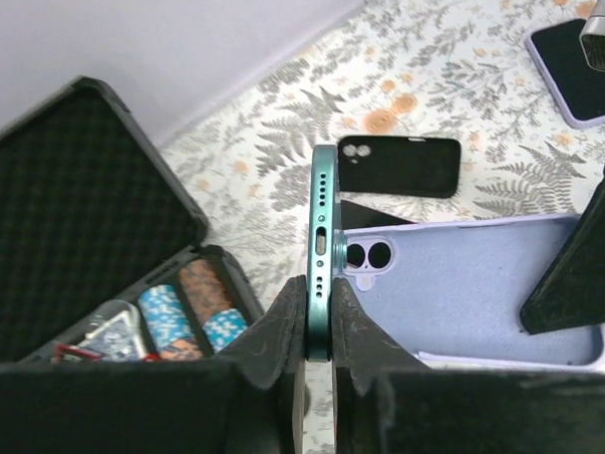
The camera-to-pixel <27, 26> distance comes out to eighteen inches.
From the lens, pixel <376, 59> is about twenty-three inches away.
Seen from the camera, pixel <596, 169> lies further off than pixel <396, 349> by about fourteen inches.
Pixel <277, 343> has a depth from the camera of four inches.
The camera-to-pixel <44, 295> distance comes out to twenty inches.
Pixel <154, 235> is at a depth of twenty inches.
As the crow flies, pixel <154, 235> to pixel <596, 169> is twenty inches.
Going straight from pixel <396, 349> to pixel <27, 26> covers twenty-one inches.
